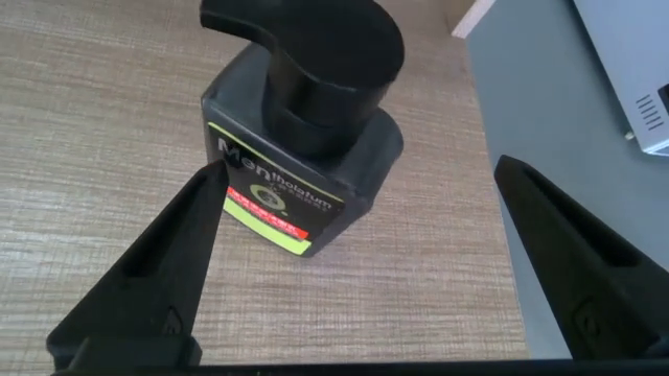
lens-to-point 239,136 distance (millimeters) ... 106
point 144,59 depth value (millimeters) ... 226
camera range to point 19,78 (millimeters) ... 197
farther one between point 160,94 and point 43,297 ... point 160,94
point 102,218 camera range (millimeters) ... 181
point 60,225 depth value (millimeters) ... 174
